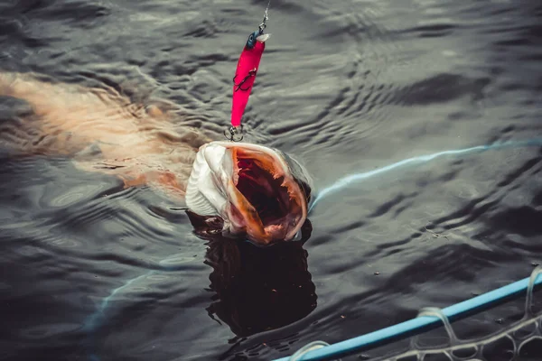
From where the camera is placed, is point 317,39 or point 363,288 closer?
point 363,288

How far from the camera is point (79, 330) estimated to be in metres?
3.08

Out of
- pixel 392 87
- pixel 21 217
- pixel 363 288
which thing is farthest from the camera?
pixel 392 87

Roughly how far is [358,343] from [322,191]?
1.87 m

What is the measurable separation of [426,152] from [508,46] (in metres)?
1.58

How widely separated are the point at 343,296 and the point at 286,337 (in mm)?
366

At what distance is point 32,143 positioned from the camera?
4.57 meters

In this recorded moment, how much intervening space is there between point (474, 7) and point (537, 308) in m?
3.40

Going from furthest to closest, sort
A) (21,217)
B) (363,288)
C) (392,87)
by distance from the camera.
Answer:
(392,87)
(21,217)
(363,288)

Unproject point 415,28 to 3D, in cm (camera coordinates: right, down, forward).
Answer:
(111, -117, 557)

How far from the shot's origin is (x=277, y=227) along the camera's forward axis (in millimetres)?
3350

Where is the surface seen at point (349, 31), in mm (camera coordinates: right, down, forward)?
(605, -1157, 5629)

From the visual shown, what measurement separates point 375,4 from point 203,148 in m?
3.03

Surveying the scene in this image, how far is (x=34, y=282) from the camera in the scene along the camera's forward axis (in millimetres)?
3400

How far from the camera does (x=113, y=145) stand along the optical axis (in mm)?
4523

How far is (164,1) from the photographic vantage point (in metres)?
6.25

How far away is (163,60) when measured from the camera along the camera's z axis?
5.47m

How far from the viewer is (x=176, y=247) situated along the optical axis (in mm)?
3602

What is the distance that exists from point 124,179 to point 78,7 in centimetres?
258

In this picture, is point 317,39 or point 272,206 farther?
point 317,39

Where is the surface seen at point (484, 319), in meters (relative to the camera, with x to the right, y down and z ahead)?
(0.86, 0.56, 2.93)

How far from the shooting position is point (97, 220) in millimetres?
3881
